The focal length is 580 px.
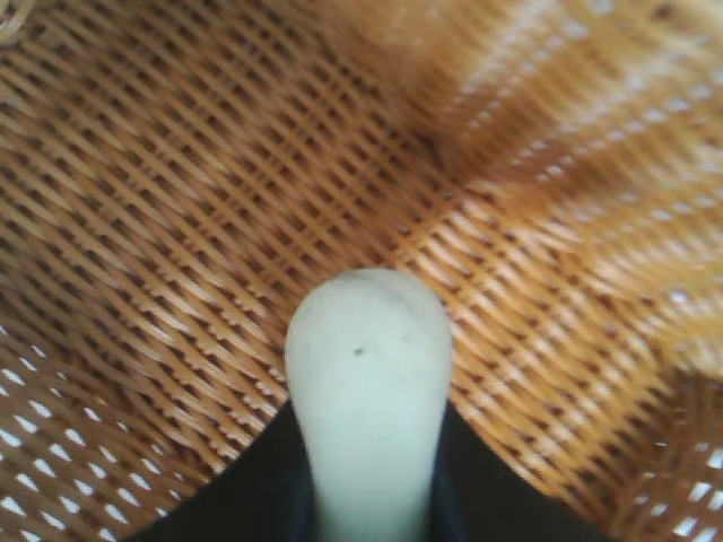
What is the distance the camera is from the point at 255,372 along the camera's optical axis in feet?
0.492

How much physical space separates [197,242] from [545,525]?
109mm

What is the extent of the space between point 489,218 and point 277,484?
0.095 metres

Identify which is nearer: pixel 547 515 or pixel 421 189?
pixel 547 515

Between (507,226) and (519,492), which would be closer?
(519,492)

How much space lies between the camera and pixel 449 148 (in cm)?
15.1

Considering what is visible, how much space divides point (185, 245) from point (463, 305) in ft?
0.242

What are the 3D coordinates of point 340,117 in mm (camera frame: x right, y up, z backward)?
(-6, 36, -150)

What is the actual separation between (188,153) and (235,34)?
32mm

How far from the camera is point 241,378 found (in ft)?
0.492

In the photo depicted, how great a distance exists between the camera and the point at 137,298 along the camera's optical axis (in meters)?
0.148

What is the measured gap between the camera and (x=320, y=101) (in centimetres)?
15.0

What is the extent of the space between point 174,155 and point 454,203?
0.240ft

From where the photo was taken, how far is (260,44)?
0.487ft

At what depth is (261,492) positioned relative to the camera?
80 mm

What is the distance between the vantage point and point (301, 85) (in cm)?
14.9

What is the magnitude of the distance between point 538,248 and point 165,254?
0.097 metres

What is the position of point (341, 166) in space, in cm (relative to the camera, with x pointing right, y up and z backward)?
(-0.6, 2.4, -15.1)

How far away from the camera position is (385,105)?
15.1 centimetres

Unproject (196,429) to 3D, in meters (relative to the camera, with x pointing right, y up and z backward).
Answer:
(-0.043, -0.044, -0.149)
